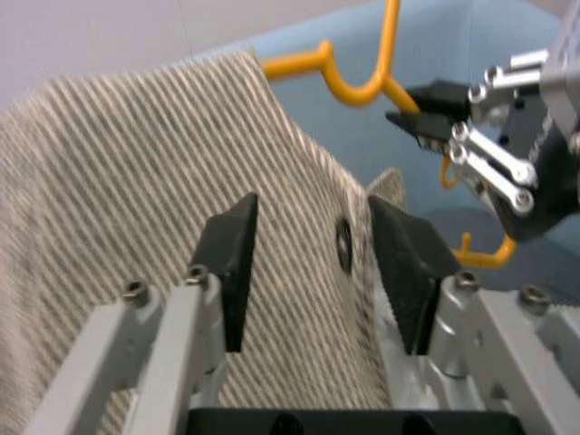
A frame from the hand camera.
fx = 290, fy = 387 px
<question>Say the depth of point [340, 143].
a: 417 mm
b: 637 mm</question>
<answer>b</answer>
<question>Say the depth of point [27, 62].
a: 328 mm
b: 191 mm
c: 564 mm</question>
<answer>c</answer>
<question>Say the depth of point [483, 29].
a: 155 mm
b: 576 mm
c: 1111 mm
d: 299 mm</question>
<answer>b</answer>
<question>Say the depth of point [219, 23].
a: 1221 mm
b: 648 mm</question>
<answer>b</answer>
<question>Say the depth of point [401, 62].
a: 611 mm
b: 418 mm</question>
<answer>a</answer>
